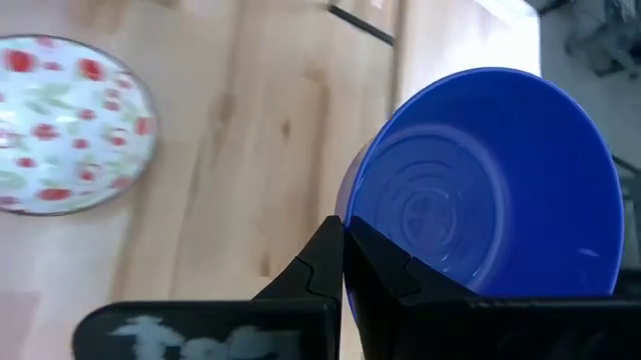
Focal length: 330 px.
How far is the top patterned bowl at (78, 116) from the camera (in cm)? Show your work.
Physical size ≈ 11.6 cm
Opposite edges: (78, 43), (78, 209)
Size in the image = 209 - 43 = 166 px
Distance = focal length * physical size / size in the image = 330 * 11.6 / 166 = 23.1 cm
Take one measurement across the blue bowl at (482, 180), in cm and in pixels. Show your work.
Physical size ≈ 10.7 cm
Opposite edges: (388, 123), (622, 243)
Size in the image = sqrt((622 - 388)^2 + (243 - 123)^2) = 263 px
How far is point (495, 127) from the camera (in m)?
0.144
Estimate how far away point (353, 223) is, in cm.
9.8
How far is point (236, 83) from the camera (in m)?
0.337
